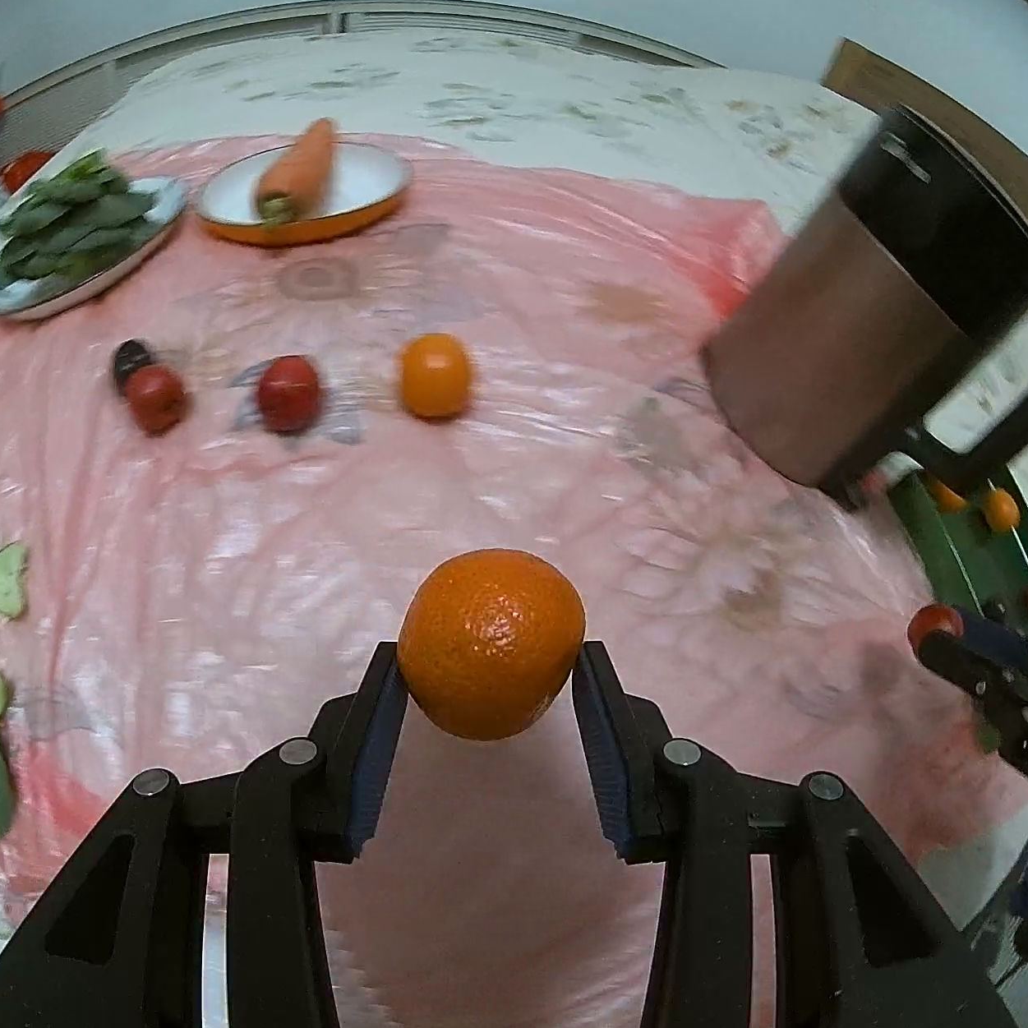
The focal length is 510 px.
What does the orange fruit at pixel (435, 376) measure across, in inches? 1.4 in
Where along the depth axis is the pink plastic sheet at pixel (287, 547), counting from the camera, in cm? 19.3 cm
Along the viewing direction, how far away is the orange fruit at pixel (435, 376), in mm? 222 mm
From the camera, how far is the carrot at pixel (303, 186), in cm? 26.6 cm
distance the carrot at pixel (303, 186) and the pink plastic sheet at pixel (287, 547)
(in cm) 25.1 cm
